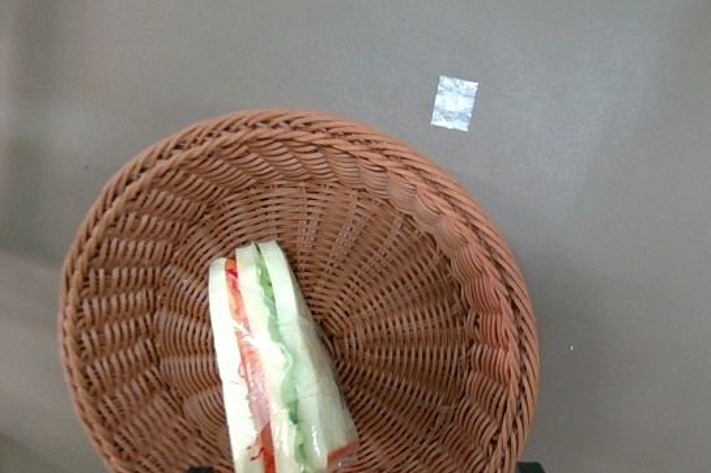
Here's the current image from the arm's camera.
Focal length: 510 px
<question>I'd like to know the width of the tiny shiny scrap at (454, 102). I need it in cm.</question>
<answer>2.5</answer>
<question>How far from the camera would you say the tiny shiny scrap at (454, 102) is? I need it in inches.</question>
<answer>12.5</answer>
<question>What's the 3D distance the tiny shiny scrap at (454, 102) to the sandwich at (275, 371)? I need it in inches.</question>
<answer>7.7</answer>
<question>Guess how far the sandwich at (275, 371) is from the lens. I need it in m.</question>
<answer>0.265</answer>
